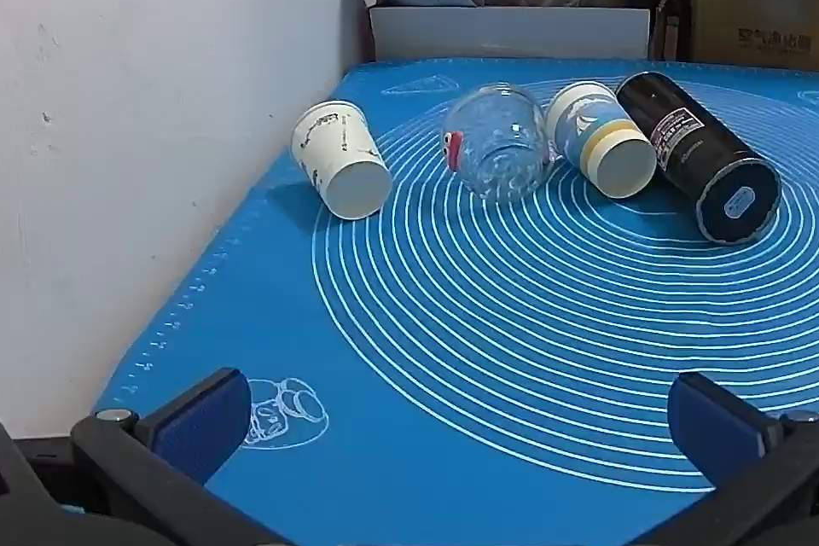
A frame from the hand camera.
Input: In a frame centered on the white paper cup with image x pointing right, is the x coordinate of the black tumbler negative or positive?
1: negative
2: positive
Output: 2
Input: If the white paper cup tows the black tumbler behind it, which way is the pair heading in the image, right or left?
1: right
2: left
Output: 2
